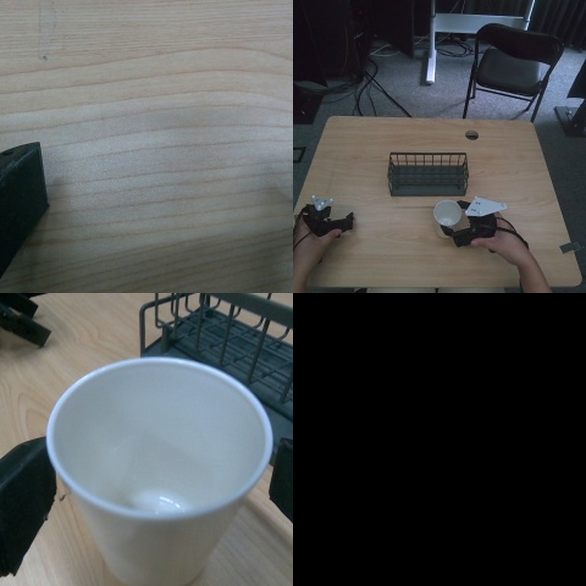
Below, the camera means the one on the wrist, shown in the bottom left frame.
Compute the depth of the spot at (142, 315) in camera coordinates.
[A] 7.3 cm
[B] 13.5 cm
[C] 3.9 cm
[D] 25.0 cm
D

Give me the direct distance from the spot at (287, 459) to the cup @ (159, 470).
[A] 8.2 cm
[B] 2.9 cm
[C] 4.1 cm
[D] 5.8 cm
A

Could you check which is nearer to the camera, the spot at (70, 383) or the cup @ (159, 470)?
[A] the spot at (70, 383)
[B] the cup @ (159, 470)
B

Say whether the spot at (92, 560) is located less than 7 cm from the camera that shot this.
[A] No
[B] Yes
A

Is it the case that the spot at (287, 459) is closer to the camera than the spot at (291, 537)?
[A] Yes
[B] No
A

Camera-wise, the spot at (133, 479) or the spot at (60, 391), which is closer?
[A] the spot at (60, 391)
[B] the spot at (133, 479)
B

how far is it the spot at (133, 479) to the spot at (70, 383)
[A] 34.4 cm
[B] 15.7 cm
B

